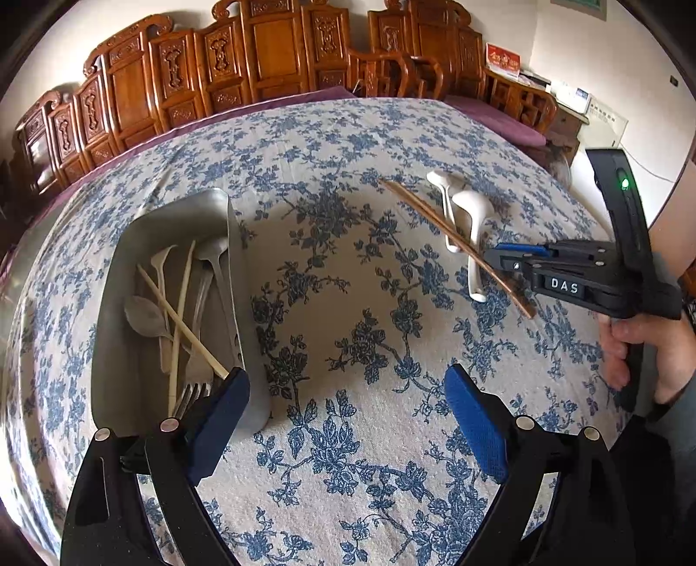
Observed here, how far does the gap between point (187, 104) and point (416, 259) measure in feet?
4.149

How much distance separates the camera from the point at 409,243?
0.249 metres

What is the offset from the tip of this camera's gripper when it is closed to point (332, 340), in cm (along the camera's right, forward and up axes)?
(-1.1, 6.2, 0.3)

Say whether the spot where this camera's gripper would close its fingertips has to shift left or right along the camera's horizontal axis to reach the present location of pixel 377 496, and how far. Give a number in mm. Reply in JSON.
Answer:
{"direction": "right", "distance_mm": 19}

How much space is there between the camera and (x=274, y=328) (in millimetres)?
197

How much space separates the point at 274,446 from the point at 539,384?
0.205 metres

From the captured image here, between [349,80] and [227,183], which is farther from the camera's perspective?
[349,80]

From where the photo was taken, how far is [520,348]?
186 mm

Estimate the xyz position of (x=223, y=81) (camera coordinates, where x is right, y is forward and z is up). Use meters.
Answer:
(-0.542, 0.792, 0.941)

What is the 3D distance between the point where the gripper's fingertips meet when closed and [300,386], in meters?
0.059

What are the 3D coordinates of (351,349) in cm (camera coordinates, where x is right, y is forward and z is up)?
(0.3, 18.8, -3.8)

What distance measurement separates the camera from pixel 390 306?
20.9cm

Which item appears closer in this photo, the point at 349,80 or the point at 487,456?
the point at 487,456

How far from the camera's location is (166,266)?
221 millimetres

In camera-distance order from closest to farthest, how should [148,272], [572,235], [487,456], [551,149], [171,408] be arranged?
[487,456] → [171,408] → [148,272] → [572,235] → [551,149]

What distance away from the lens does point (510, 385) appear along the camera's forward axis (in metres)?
0.170

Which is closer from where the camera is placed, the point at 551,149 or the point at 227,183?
the point at 227,183

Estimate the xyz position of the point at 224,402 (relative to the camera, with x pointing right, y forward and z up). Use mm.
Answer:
(-46, 86, -39)

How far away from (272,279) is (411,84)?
769mm

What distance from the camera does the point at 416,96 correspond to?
2.488ft

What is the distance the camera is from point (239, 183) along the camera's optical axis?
311mm

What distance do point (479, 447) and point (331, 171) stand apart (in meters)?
0.334

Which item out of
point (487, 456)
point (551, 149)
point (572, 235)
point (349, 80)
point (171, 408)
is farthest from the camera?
point (551, 149)

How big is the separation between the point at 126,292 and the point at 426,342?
260 millimetres

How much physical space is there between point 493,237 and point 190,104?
129.4 cm

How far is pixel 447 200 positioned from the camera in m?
0.271

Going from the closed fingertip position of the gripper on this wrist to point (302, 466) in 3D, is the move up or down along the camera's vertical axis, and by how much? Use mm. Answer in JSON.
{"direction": "down", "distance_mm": 72}
